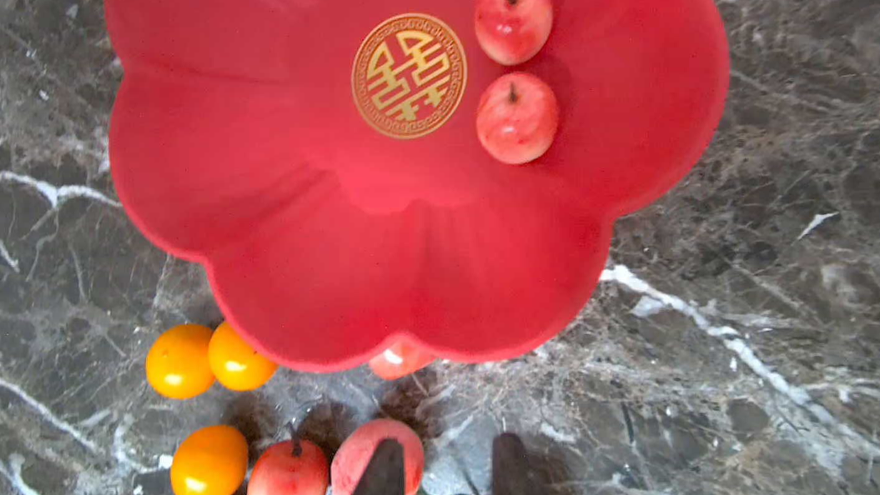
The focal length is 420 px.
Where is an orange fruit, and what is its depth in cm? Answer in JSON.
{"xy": [180, 377], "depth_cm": 19.7}
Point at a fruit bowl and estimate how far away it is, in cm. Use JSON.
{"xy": [305, 169], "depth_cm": 21.5}
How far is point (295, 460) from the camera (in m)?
0.192
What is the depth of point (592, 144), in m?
0.169
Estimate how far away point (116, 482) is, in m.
0.231
